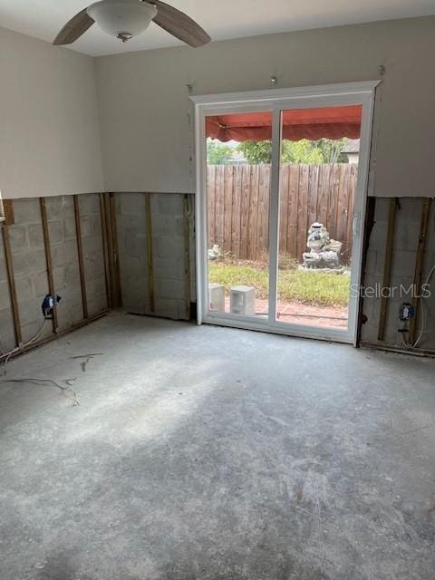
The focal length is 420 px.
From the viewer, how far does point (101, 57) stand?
4395 millimetres

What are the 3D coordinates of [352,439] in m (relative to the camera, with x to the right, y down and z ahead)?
(0.83, 0.92, 2.62)

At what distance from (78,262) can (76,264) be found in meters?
0.03

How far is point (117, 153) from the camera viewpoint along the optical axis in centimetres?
462

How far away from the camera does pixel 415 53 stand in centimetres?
330

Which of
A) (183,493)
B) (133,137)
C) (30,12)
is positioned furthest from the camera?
(133,137)

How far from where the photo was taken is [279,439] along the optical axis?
2.62 meters

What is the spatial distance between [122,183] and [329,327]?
8.84ft

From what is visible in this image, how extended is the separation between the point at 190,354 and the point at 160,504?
1827 millimetres

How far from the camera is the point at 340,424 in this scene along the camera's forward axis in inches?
109

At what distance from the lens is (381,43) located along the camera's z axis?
3.38m

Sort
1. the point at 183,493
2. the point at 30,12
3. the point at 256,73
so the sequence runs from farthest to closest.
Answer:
the point at 256,73, the point at 30,12, the point at 183,493

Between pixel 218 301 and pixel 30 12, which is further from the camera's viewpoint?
pixel 218 301

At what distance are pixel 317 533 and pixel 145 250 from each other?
11.4ft

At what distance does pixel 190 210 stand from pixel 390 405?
264 centimetres

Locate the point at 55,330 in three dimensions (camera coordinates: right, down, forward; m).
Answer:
(-1.65, 0.41, 4.34)

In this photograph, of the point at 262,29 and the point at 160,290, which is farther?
the point at 160,290

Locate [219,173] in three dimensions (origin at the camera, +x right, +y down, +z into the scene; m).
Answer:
(0.02, -1.18, 4.30)

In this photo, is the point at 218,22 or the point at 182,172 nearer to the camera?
the point at 218,22

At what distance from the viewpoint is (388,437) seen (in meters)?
2.64

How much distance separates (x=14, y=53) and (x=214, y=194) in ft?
6.94

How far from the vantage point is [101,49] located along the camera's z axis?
414 cm

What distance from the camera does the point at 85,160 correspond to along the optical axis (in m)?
4.49
